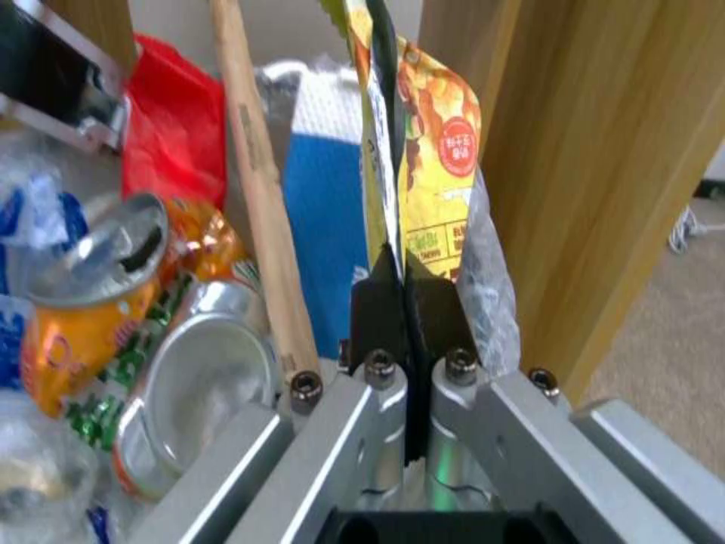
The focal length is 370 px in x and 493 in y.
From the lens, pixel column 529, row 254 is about 500 mm away.
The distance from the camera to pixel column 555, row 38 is 426 mm.
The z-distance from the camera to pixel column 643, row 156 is 322 mm.
